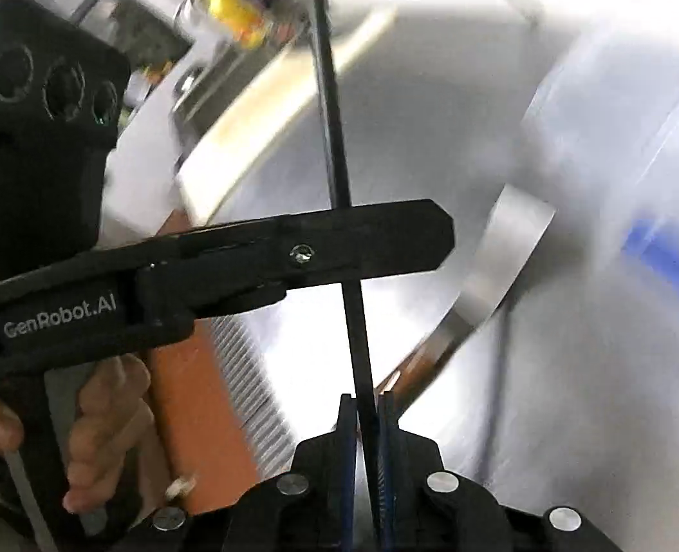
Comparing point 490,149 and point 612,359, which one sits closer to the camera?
point 612,359

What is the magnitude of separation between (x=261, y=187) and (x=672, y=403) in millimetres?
531

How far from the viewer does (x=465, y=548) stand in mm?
55

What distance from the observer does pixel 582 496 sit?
7.02 inches

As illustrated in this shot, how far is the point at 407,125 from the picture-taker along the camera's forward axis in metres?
0.413

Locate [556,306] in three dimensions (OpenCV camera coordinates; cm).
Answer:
(14.3, 1.8, 23.5)

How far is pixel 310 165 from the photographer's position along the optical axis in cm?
49.6

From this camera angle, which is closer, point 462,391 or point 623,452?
point 623,452

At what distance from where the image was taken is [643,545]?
137 millimetres

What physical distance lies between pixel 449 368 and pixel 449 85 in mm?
304

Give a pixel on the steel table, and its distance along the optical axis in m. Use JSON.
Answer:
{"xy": [653, 471], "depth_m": 0.155}

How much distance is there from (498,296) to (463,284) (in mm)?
33

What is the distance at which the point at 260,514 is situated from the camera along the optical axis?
0.220 ft

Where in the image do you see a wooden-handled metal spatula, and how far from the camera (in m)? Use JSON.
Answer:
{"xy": [499, 258], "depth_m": 0.273}

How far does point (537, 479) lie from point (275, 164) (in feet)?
1.654

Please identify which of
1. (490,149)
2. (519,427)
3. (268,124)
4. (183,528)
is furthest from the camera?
(268,124)

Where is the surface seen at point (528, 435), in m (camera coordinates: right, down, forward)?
(0.119, 0.099, 0.216)

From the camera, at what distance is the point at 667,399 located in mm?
164

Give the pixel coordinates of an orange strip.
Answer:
(196,393)

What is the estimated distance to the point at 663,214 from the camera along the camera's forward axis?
19.8 cm
